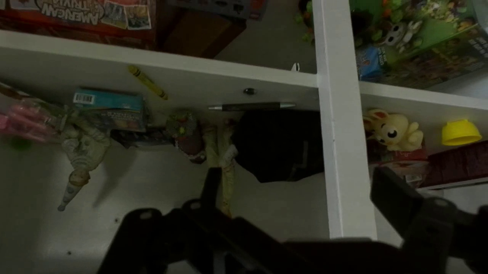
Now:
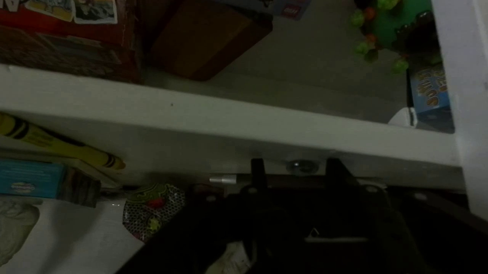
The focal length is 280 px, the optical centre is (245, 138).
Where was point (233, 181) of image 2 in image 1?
[220, 108]
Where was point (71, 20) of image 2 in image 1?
[126, 28]
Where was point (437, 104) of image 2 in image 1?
[361, 73]
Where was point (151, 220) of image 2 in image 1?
[180, 128]
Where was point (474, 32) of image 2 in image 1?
[322, 28]
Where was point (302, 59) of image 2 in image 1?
[270, 47]
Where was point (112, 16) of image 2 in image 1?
[148, 24]
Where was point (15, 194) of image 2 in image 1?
[123, 108]
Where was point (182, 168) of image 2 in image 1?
[195, 101]
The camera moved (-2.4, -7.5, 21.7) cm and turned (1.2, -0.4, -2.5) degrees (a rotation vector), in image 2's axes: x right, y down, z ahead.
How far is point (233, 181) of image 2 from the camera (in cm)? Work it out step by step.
Match in image 1: (220, 108)
Lens distortion: small
Without the rotation = (220, 108) rotated by (-1.2, 0.4, 2.5) degrees = (223, 113)
Disparity in y = 113 − 181 = -68 px
Pixels from centre = 113 − 138 = -25 px
Depth = (focal length × move down − pixels from centre × move ahead) ÷ disparity = (280 × (-7.5) − (-25) × 21.7) ÷ (-68) = (-2100 − (-542.5)) ÷ (-68) = -1557.5 ÷ (-68) = 22.9 cm
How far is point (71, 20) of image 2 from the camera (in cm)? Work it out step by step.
Match in image 1: (126, 28)
Lens distortion: small
Without the rotation = (126, 28) rotated by (-1.2, 0.4, 2.5) degrees = (134, 30)
Disparity in x = 134 − 71 = 63 px
Pixels from centre = 134 − 245 = -111 px
Depth = (focal length × move right − pixels from centre × move ahead) ÷ disparity = (280 × (-2.4) − (-111) × 21.7) ÷ 63 = (-672 − (-2408.7)) ÷ 63 = 1736.7 ÷ 63 = 27.6 cm
